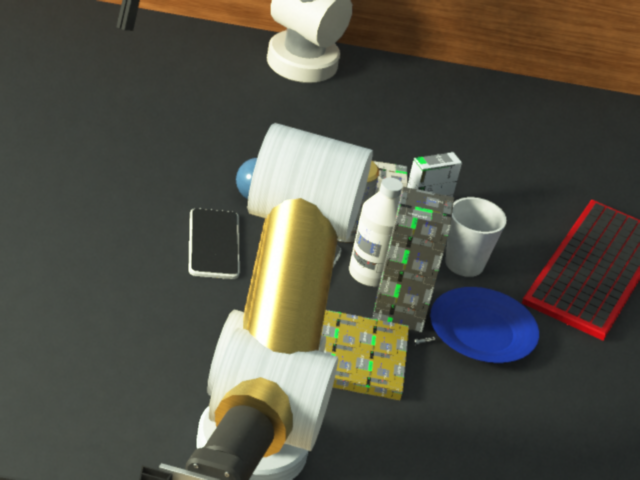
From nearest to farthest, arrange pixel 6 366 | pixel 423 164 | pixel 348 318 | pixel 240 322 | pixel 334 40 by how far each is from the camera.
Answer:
pixel 240 322, pixel 6 366, pixel 348 318, pixel 423 164, pixel 334 40

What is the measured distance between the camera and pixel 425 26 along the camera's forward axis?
8.694 feet

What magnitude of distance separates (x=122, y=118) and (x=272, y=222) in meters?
0.799

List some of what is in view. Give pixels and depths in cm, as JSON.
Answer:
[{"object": "plate", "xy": [484, 324], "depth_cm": 214.0}, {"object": "cup", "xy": [473, 235], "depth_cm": 216.2}]

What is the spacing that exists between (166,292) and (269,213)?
1.481 ft

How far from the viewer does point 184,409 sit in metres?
1.924

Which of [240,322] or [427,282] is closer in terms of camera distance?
[240,322]

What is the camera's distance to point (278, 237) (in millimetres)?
1651

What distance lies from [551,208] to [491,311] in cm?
30.2

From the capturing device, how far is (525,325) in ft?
7.018

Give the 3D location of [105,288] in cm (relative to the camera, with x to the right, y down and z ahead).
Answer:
(-29.9, 6.8, 207.9)

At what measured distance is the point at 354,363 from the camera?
2016mm

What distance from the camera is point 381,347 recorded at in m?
2.049

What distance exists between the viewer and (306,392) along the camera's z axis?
1.587 m

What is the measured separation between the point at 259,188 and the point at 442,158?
2.244 feet

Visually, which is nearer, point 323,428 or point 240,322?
point 240,322

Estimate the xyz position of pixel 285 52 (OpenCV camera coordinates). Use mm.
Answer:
(-59, -322, 2564)

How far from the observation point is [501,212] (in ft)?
7.227
